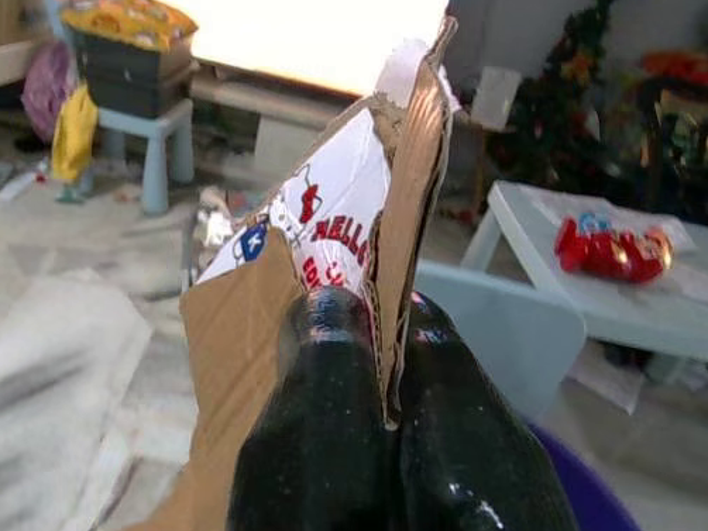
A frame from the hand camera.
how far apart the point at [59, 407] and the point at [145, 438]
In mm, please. around 171 mm
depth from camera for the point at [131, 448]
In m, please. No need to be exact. around 1.00 m
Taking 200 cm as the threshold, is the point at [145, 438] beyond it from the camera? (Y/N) N
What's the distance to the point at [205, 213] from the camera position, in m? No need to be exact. around 1.37 m
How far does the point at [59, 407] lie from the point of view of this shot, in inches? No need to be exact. around 41 in
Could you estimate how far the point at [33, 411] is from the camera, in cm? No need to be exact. around 101 cm
